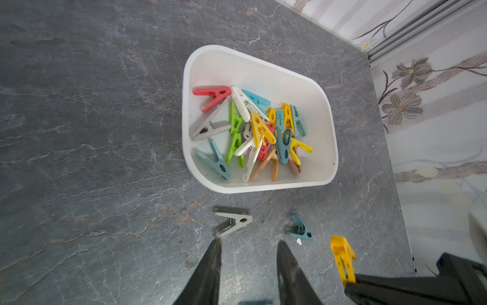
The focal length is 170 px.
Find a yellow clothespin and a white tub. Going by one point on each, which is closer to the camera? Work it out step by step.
Yellow clothespin: pixel (344, 253), depth ~ 14.7 cm
White tub: pixel (217, 66), depth ~ 22.1 cm
Compare the depths: 14.7 < 22.1
Answer: yellow clothespin
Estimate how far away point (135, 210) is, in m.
0.18
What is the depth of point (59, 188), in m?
0.16
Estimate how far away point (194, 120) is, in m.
0.23
